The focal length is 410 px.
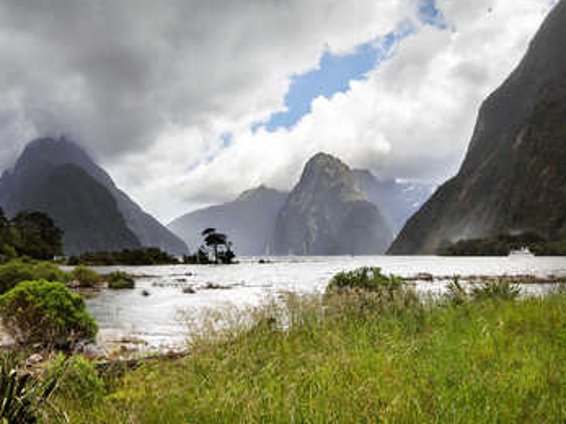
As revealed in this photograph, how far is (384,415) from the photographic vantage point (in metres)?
3.61

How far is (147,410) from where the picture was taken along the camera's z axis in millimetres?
3559

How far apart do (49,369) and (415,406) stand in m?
3.82

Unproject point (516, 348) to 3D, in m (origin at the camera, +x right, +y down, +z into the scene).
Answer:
(3.44, 2.09, 6.81)

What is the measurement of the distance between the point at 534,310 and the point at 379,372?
20.2ft

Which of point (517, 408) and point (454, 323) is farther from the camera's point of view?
point (454, 323)

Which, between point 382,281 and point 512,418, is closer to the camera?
point 512,418

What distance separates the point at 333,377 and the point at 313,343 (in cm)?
238

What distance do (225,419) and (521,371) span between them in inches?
149

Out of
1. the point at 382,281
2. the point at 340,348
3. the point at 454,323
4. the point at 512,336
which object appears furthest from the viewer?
the point at 382,281

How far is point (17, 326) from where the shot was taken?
1034cm

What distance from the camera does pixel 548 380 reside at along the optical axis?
5.00 metres

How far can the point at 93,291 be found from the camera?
32.4 m

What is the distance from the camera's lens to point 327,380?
505cm

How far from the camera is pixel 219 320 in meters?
8.80

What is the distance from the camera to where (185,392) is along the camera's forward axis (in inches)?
174

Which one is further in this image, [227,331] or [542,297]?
[542,297]

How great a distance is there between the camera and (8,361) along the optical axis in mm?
3406

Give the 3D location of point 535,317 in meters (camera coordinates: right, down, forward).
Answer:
(4.96, 2.16, 9.16)

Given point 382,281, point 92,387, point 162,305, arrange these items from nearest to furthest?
1. point 92,387
2. point 382,281
3. point 162,305

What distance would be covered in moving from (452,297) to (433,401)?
9250 millimetres

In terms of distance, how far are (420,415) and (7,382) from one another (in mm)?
3558

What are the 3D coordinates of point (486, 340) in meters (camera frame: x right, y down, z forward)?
(3.23, 2.11, 7.27)
